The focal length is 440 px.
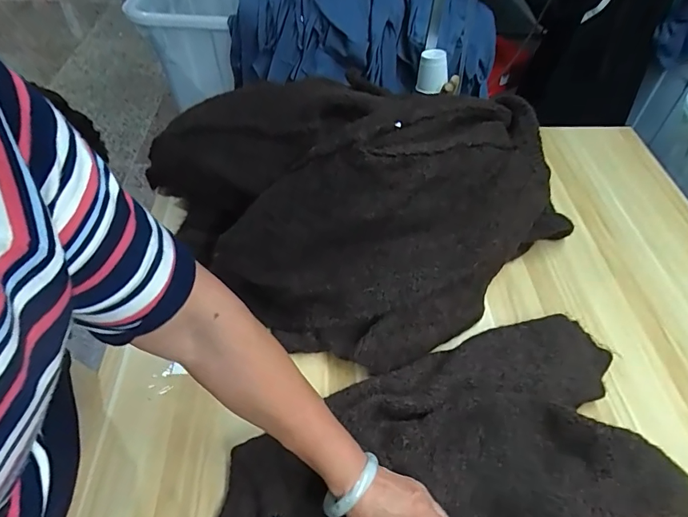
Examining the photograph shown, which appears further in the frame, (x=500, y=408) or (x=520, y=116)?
(x=520, y=116)

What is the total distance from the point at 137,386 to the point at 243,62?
2.864ft

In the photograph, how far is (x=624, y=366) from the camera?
1.949 feet

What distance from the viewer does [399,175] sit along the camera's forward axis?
559 millimetres

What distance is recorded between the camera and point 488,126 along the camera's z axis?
656mm

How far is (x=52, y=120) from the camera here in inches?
9.31

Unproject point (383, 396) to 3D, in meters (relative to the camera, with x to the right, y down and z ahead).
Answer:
(0.049, 0.168, 0.534)

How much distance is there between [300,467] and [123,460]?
0.214 meters

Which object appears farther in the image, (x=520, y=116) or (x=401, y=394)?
(x=520, y=116)

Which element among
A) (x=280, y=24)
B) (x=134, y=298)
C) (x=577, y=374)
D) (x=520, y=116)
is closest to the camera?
(x=134, y=298)

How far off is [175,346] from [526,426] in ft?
1.286

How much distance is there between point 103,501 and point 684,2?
192.4 centimetres

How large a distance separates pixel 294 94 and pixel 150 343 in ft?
1.483

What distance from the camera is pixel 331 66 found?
0.915 m

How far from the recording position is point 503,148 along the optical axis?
65.4cm

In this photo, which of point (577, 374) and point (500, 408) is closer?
point (500, 408)

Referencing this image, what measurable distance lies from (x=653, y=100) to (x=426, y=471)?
164.5cm

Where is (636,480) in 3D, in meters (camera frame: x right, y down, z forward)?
(0.303, 0.229, 0.452)

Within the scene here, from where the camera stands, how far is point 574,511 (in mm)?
429

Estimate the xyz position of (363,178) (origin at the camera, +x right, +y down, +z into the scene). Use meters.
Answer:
(0.024, -0.100, 0.545)

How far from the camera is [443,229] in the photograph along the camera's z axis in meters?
0.599

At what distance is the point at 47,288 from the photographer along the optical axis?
0.770 feet

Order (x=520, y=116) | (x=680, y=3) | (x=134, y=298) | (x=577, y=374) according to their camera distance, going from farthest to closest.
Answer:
(x=680, y=3) → (x=520, y=116) → (x=577, y=374) → (x=134, y=298)
